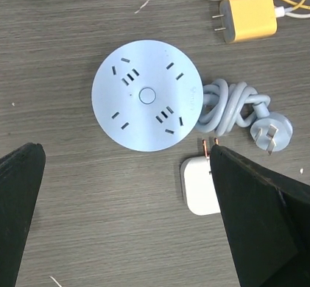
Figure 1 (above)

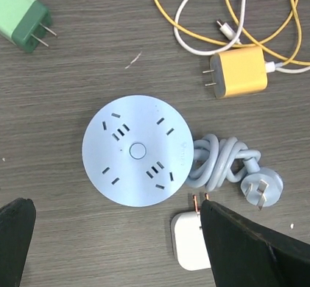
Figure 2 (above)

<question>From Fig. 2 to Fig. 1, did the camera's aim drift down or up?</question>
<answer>down</answer>
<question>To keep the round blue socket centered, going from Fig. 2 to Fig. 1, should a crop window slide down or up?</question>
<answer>up</answer>
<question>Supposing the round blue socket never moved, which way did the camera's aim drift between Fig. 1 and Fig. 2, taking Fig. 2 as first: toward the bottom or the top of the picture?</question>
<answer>the bottom</answer>
